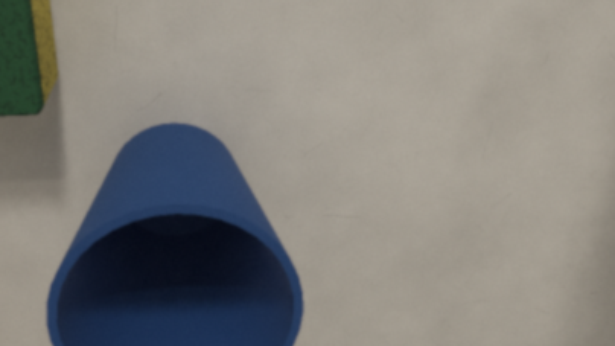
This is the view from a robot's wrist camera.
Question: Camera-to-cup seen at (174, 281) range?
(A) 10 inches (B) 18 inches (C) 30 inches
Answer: (A)

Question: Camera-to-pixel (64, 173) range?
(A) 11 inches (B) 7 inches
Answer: (A)

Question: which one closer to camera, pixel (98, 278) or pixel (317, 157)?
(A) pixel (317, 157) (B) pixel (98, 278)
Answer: (B)

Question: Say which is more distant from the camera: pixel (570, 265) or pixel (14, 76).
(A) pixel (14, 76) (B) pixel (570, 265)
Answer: (B)

